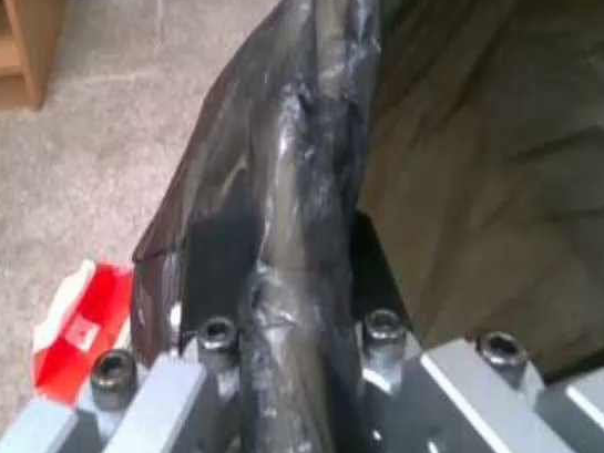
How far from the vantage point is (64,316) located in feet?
1.994

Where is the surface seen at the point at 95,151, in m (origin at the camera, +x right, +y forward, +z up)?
(-0.320, 0.818, 0.087)

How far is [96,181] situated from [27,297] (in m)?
0.178

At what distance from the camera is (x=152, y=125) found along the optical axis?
86.3cm

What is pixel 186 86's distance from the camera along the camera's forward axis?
93.0 centimetres

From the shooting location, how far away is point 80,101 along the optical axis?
891 millimetres

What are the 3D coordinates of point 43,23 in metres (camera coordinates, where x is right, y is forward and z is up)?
(-0.454, 0.906, 0.268)

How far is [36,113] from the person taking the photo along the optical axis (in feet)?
2.836

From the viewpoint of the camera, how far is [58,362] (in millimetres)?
577

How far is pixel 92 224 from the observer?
0.733 meters

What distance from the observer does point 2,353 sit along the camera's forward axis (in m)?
0.612

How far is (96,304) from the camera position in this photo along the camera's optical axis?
1.998 ft

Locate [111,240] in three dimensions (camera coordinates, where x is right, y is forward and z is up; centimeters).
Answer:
(-25.7, 71.7, -1.5)
